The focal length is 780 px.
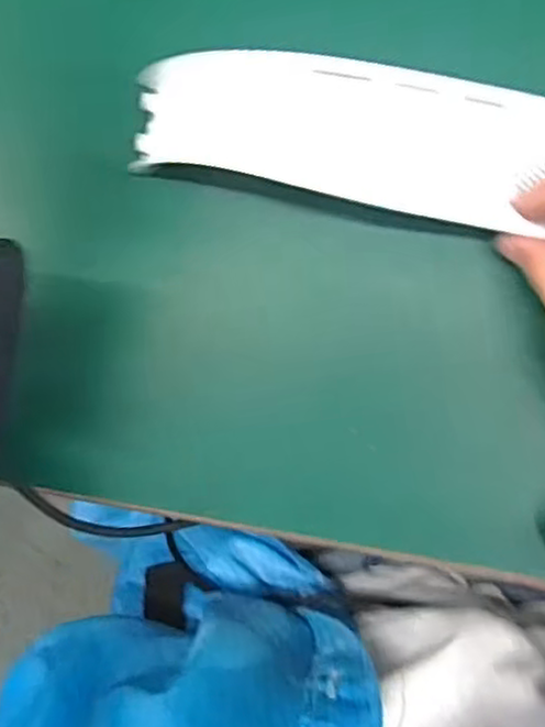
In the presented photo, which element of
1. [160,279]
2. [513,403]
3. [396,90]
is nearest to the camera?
[396,90]

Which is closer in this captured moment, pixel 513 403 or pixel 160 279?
pixel 513 403

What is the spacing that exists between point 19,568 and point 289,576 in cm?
85.6

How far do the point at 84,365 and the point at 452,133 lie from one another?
0.213m

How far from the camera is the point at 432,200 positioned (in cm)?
32.6

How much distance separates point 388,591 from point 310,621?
3.46 inches

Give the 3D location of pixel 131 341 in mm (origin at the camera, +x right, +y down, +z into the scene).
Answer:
(-76, -12, 414)

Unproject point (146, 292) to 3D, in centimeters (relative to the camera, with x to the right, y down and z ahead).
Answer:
(-6.7, -3.8, 41.1)

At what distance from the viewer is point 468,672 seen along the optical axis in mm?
346

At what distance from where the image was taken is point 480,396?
374 mm

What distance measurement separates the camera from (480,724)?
323mm

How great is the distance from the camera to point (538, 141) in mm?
324

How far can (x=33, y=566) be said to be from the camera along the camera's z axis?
1.185 m

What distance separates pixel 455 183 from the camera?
0.327m

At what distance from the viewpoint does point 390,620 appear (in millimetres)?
373

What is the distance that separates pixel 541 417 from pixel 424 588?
146mm

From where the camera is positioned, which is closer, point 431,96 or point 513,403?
point 431,96

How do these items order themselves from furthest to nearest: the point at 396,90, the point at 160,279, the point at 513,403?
the point at 160,279 > the point at 513,403 > the point at 396,90

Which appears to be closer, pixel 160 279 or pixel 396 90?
pixel 396 90

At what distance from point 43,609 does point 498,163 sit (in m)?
1.070

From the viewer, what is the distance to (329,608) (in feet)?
1.350

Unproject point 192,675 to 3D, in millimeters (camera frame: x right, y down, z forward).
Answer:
(-31, 122, 296)
